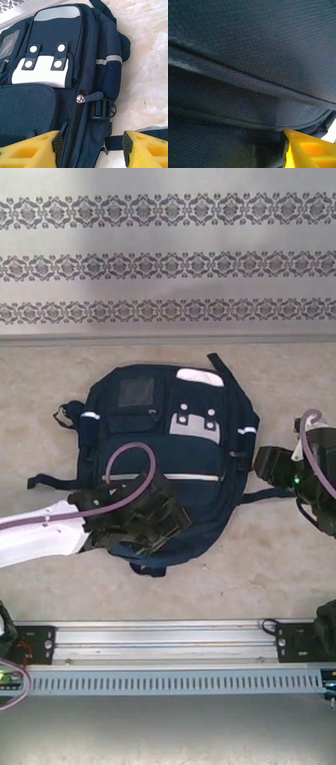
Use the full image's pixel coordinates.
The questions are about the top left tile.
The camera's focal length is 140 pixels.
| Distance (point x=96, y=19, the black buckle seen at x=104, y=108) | 182 millimeters |
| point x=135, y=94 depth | 256 millimeters |
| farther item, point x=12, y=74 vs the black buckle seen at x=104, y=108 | Point x=12, y=74 |
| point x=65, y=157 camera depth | 177 millimeters |
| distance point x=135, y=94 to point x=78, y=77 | 116 millimeters |
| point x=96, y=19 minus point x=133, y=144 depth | 206 millimeters |
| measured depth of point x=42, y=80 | 237 millimeters |
